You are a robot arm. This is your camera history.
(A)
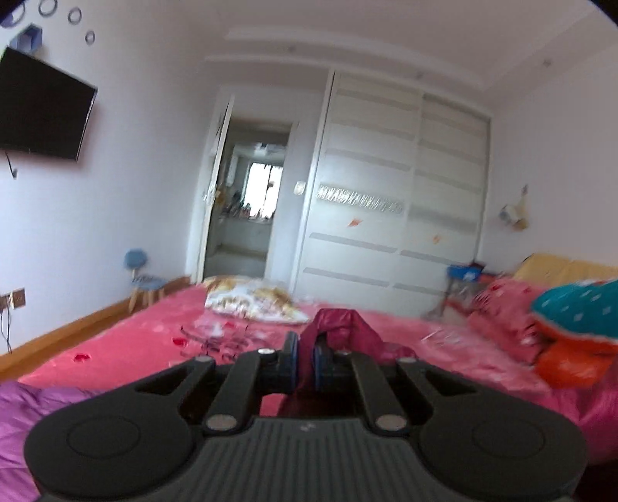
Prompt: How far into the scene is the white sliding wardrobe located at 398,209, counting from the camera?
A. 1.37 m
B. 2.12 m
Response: B. 2.12 m

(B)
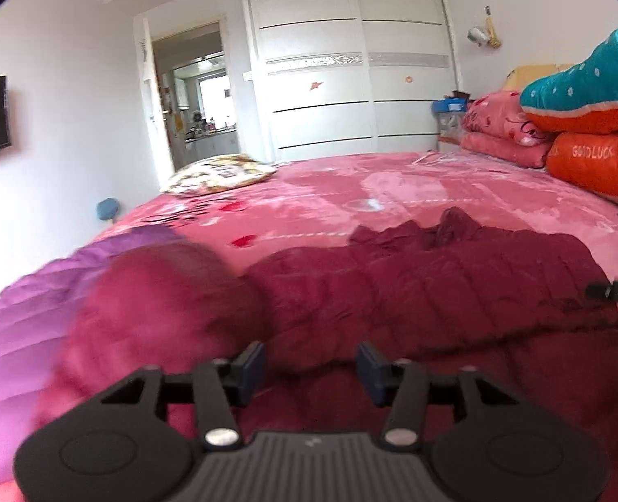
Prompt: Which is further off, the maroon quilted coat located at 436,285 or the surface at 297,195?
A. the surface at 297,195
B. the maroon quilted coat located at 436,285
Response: A. the surface at 297,195

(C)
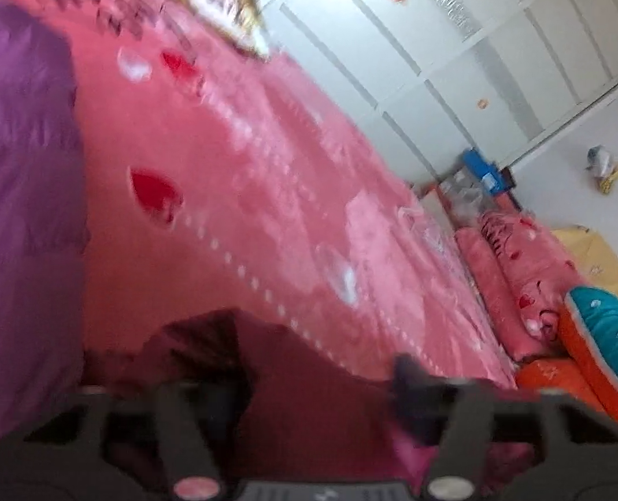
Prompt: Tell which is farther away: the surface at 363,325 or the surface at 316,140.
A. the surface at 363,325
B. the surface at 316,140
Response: B. the surface at 316,140

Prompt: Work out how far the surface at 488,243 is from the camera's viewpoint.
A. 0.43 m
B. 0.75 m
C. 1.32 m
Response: C. 1.32 m

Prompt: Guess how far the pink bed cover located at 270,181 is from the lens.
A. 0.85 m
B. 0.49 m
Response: B. 0.49 m

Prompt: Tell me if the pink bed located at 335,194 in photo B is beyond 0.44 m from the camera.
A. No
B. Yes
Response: B. Yes

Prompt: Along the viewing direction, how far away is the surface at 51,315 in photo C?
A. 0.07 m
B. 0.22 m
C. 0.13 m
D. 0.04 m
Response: C. 0.13 m

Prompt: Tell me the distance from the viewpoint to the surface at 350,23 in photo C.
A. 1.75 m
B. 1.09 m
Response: A. 1.75 m

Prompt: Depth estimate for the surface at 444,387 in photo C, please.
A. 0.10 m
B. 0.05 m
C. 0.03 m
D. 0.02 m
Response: A. 0.10 m

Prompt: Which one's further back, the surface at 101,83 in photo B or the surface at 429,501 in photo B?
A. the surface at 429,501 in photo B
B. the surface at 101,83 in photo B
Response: B. the surface at 101,83 in photo B

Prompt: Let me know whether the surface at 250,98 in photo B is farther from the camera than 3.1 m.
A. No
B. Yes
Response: A. No

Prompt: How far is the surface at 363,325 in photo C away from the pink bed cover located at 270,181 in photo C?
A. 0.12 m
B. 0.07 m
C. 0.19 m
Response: C. 0.19 m

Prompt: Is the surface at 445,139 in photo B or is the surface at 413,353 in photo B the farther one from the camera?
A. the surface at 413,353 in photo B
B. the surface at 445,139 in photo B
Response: B. the surface at 445,139 in photo B

